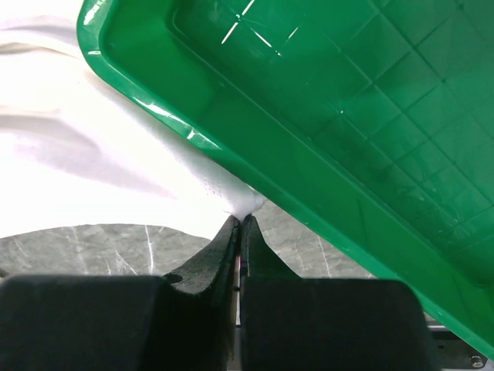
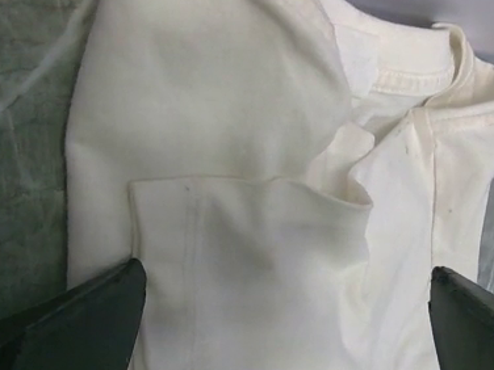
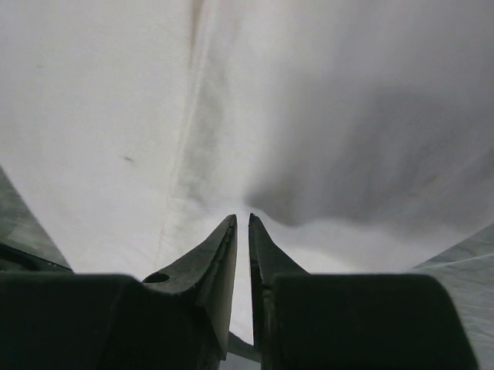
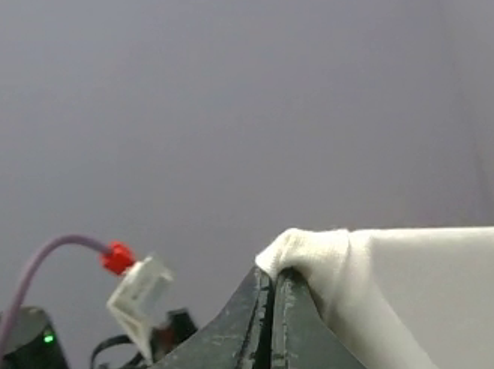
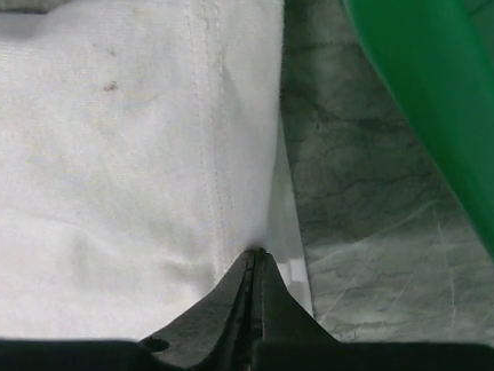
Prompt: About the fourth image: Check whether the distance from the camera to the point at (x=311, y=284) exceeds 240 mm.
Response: no

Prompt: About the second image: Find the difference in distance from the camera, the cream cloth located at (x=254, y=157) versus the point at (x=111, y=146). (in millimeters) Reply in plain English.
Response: 32 mm behind.

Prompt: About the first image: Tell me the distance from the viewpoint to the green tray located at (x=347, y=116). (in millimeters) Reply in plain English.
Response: 193 mm.

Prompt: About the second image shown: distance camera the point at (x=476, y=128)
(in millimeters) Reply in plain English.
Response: It's about 261 mm away.

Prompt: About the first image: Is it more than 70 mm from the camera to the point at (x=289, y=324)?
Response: no

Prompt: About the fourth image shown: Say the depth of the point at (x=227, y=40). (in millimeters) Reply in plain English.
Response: Maybe 771 mm.

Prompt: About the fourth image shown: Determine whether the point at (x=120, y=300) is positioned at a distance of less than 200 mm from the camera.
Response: no

